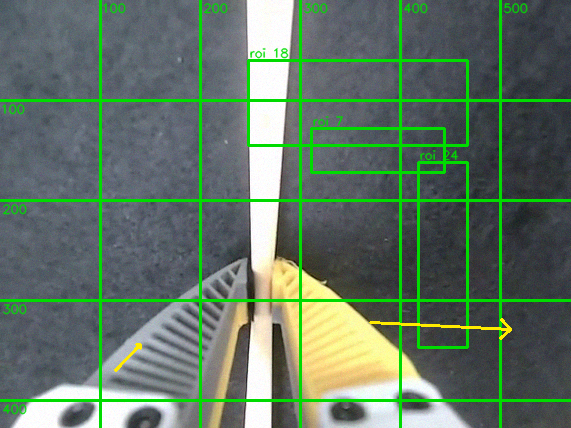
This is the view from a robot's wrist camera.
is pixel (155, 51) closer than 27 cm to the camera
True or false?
true
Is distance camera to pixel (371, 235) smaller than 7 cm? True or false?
false
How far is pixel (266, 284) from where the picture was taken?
13.5 cm
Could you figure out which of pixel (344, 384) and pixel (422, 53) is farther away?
pixel (422, 53)
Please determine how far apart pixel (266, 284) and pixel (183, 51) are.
7.5 cm
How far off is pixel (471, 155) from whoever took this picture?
12.2 cm
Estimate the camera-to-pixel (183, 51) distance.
10.9 cm
